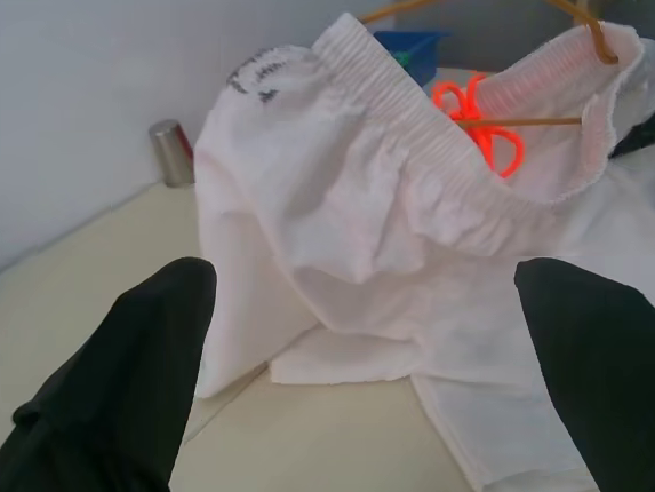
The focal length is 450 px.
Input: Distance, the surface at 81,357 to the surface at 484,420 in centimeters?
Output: 29.2
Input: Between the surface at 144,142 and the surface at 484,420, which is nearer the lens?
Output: surface at 484,420
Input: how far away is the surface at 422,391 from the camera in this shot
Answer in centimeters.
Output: 32.8
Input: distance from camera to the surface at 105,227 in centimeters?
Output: 62.1
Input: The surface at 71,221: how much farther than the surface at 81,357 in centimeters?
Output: 56.0
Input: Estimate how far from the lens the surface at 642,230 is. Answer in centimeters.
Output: 40.1
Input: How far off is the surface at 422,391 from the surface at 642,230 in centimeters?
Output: 25.8
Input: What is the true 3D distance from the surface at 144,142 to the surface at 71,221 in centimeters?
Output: 15.2
